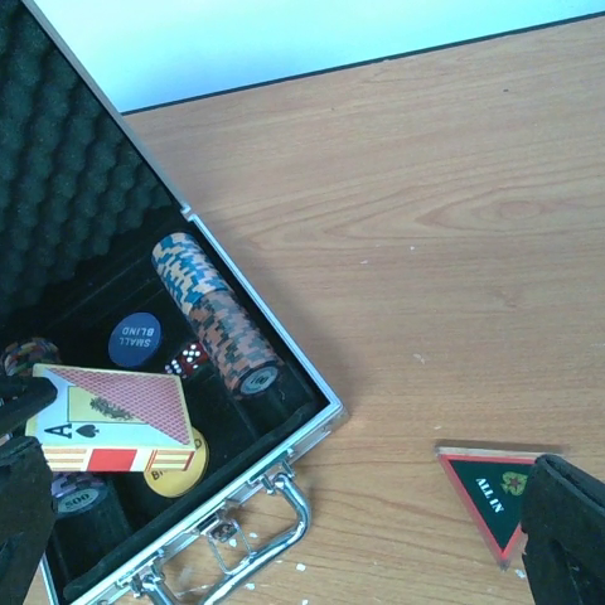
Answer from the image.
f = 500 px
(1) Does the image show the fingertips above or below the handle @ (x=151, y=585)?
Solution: above
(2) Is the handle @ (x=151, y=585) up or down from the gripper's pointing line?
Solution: down
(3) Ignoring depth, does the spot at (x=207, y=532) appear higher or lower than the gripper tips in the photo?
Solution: lower
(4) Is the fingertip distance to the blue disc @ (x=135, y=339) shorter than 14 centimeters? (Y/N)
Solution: N
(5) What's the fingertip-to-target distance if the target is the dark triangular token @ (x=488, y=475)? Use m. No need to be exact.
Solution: 0.21 meters
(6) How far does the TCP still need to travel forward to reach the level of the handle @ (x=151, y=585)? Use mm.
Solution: 98 millimeters
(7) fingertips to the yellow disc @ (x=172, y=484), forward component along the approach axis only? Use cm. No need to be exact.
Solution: 15 centimeters
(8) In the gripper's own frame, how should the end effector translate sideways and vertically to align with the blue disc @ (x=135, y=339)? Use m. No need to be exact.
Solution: left: 0.12 meters and down: 0.13 meters
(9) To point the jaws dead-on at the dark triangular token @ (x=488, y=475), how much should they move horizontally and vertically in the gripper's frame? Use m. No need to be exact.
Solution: right: 0.11 meters and down: 0.13 meters
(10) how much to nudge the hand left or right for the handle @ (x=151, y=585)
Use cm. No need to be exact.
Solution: left: 8 centimeters
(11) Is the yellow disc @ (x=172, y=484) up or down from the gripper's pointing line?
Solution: down
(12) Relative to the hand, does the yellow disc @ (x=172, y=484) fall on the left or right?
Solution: left
